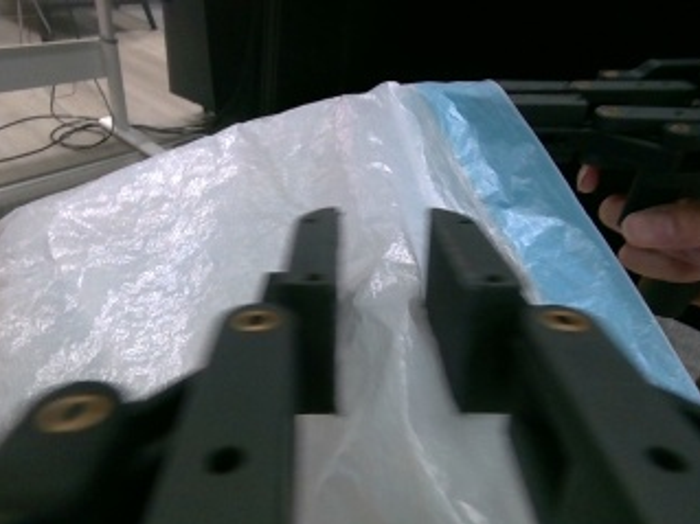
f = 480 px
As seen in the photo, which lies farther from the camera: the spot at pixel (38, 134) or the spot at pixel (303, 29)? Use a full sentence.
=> Of the spot at pixel (38, 134) and the spot at pixel (303, 29), the one with the larger depth is the spot at pixel (38, 134).
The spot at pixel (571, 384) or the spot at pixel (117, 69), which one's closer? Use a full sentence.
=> Between the spot at pixel (117, 69) and the spot at pixel (571, 384), the one closer to the camera is the spot at pixel (571, 384).
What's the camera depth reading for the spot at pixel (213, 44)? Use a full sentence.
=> The spot at pixel (213, 44) has a depth from the camera of 1.69 m.
